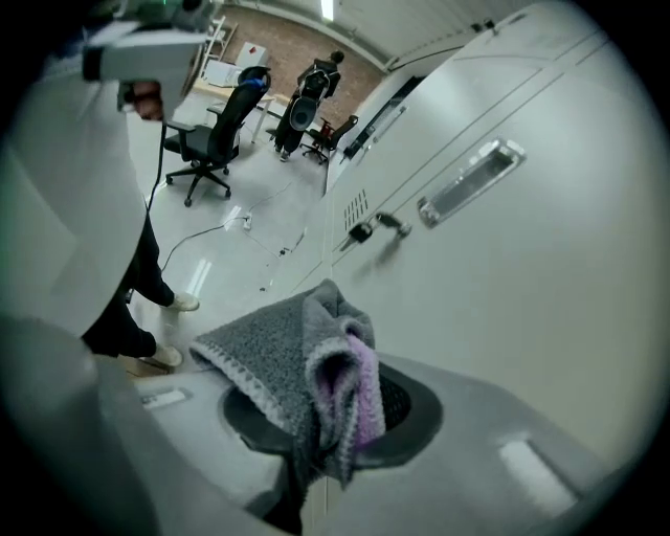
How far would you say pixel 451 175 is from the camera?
121 millimetres

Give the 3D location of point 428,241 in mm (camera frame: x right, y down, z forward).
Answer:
(84, -24, 130)

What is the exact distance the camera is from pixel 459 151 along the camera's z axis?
11.6 cm

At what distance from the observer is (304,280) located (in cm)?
38.3

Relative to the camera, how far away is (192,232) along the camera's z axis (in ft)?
3.200

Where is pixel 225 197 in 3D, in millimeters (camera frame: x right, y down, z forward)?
(-1086, -699, 1292)

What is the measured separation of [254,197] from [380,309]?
1830mm

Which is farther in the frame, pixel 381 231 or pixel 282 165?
pixel 282 165

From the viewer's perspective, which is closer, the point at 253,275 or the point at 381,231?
the point at 381,231

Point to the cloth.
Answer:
[314,366]

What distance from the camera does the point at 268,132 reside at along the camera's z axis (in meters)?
2.435

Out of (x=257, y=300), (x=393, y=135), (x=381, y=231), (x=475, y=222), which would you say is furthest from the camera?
(x=257, y=300)

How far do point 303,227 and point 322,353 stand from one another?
5.770ft

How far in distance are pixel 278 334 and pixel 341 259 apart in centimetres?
19.8

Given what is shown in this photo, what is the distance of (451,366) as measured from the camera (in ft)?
0.263

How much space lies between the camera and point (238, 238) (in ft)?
3.939

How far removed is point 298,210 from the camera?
1818 mm

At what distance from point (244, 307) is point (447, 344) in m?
1.177
